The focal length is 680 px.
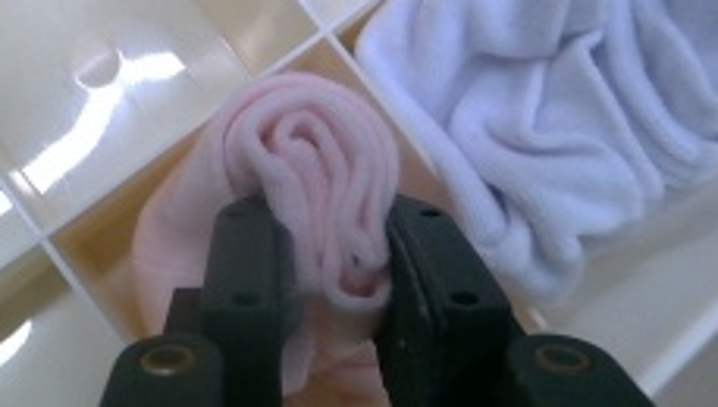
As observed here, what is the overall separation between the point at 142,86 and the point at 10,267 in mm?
62

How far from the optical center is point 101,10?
0.484ft

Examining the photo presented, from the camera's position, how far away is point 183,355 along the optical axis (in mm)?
68

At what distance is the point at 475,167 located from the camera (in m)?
0.119

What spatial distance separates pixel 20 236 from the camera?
0.454 ft

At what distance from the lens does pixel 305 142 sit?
0.090 meters

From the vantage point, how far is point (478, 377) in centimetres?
7.7

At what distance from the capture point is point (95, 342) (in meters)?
0.142

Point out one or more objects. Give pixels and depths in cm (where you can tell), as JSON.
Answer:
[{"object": "rolled white sock", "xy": [569, 70], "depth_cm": 11.7}, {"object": "rolled pink sock", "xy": [305, 170]}]

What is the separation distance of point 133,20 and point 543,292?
10.4 centimetres

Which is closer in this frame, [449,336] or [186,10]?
[449,336]

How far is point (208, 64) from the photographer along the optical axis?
0.154 meters

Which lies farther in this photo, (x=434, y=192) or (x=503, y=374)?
(x=434, y=192)

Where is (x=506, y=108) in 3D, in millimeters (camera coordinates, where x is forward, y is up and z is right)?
(122, 17, 25)

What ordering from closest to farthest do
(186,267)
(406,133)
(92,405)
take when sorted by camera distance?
(186,267)
(406,133)
(92,405)

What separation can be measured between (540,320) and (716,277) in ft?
0.093

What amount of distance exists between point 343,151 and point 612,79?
0.052 meters

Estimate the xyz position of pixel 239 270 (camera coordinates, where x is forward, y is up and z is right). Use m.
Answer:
(0.078, -0.008, -0.014)
